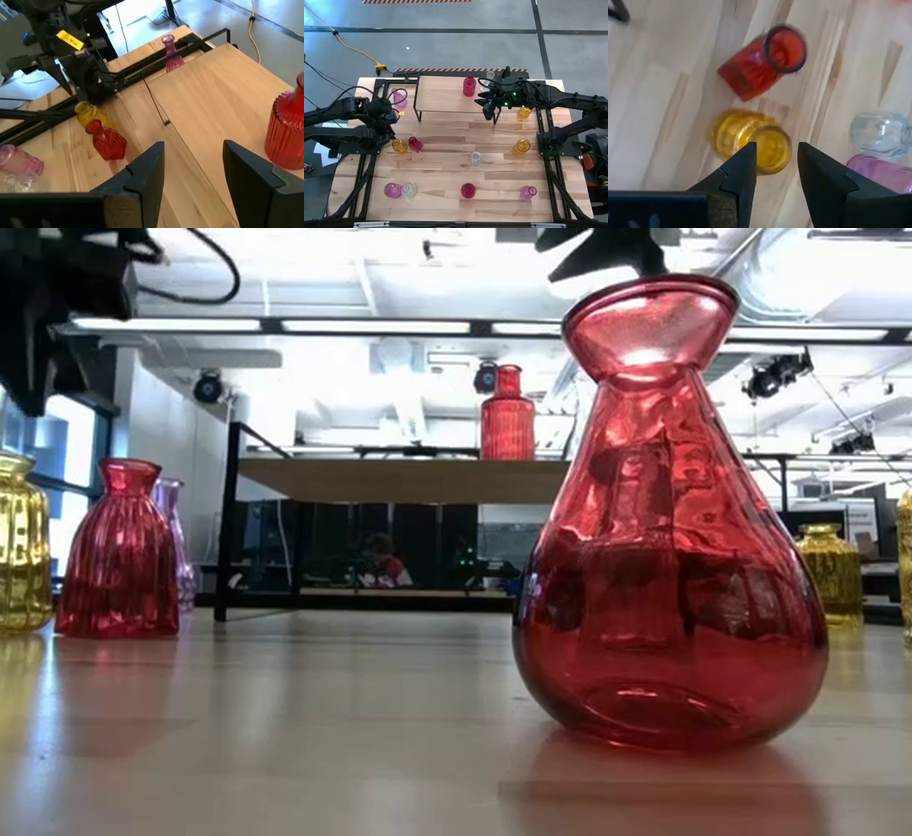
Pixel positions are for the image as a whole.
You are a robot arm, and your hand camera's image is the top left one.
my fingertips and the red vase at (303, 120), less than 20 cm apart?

Yes

